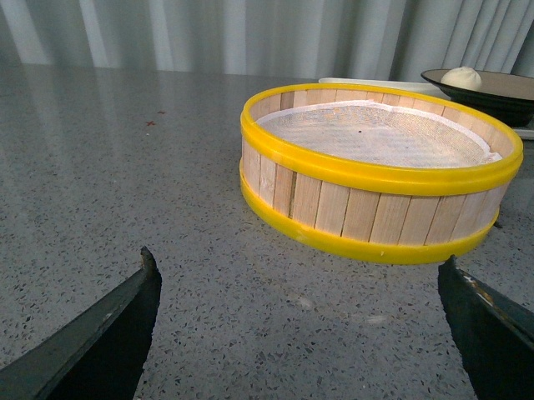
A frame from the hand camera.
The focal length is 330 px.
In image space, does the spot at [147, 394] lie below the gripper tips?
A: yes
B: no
A: yes

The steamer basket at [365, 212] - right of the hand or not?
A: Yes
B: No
A: Yes

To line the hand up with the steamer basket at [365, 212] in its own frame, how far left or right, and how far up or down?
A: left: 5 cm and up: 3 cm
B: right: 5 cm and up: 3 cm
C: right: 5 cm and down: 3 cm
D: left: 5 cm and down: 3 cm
C: right: 5 cm and down: 3 cm

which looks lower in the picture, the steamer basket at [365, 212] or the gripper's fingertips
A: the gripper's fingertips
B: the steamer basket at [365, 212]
A: the gripper's fingertips

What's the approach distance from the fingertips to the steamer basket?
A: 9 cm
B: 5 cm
A: 9 cm

